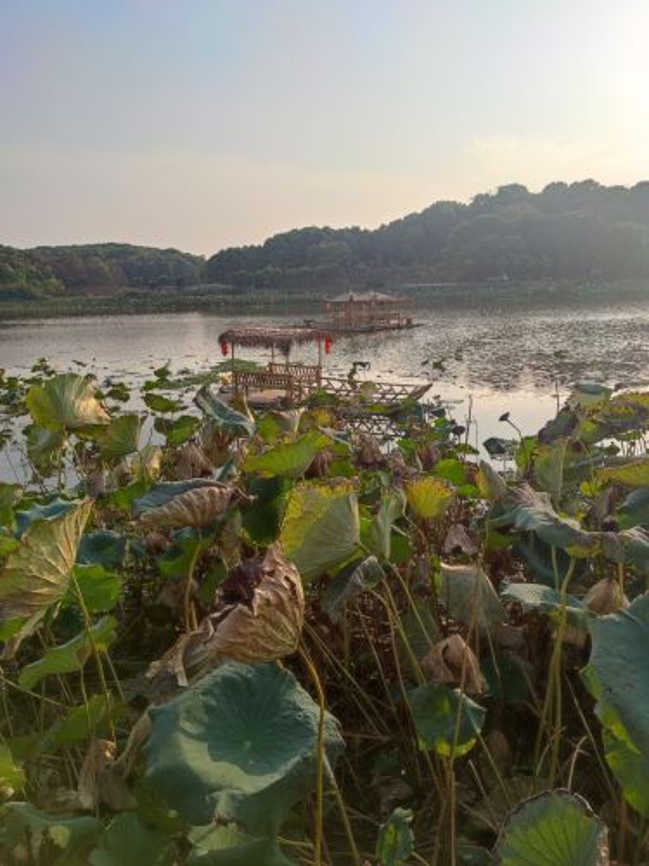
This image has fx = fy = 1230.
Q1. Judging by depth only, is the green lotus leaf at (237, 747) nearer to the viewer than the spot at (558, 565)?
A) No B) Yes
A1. B

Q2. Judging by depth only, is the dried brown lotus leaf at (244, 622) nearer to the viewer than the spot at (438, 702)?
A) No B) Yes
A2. B

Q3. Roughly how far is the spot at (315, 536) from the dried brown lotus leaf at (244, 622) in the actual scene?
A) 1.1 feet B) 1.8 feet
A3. B

